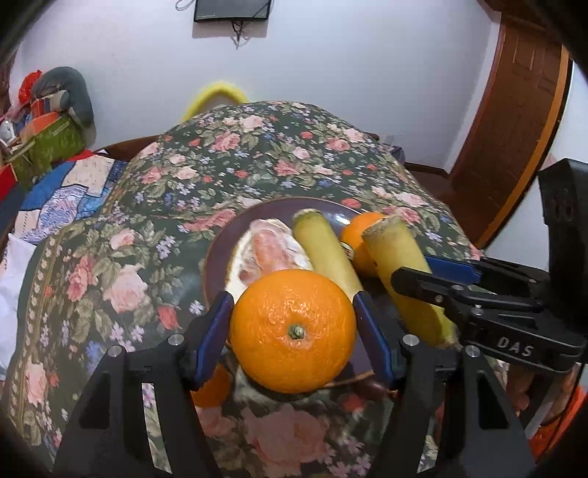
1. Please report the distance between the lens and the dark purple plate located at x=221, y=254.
18.8 cm.
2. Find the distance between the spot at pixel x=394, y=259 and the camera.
14.7 cm.
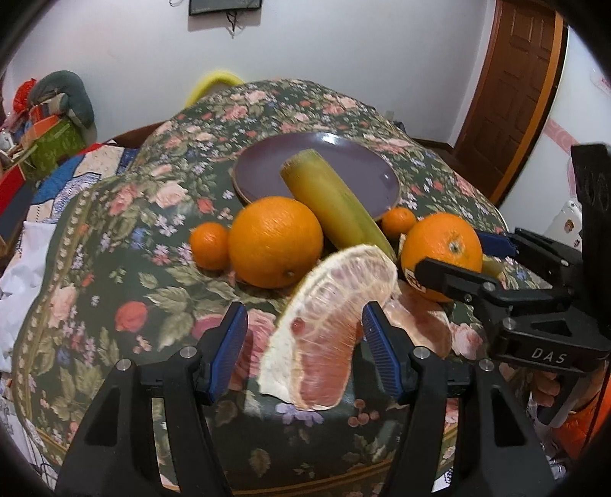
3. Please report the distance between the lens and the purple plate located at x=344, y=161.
29.9 cm.
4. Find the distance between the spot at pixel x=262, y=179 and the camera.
24.8 cm.
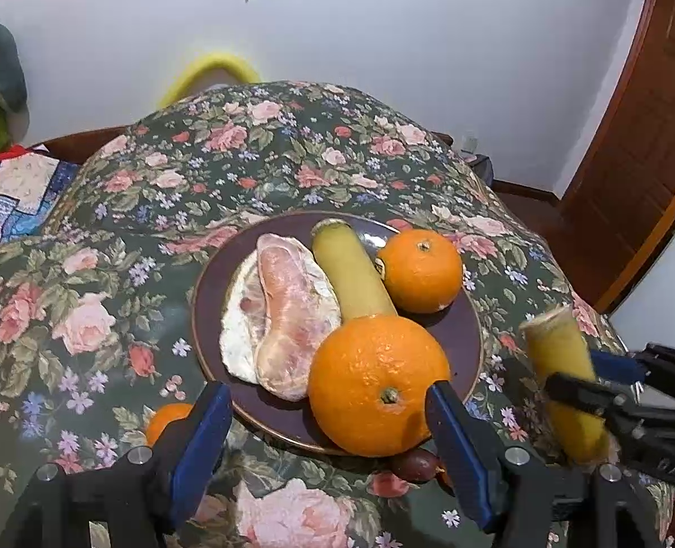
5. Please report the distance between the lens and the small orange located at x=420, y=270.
22.0 cm.
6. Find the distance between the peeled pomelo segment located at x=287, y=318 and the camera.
19.1 cm.
